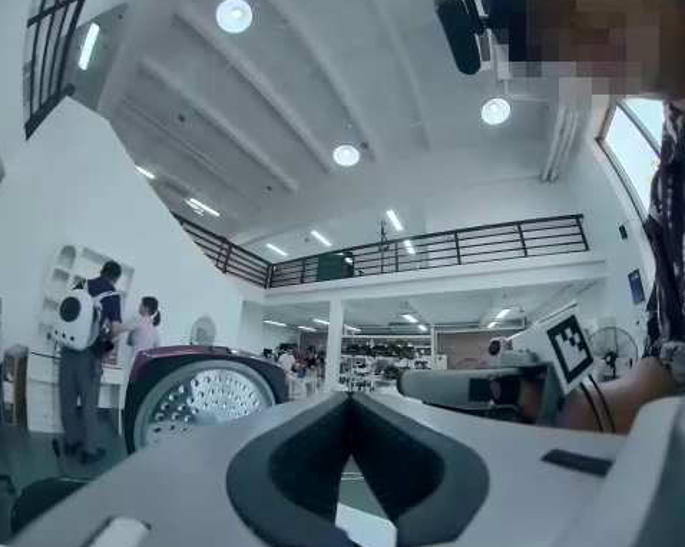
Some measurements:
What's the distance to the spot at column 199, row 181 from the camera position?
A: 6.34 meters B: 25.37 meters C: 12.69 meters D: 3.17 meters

A

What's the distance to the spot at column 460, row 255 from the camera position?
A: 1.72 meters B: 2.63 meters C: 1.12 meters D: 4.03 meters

D

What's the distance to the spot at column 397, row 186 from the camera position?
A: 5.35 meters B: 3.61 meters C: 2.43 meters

A

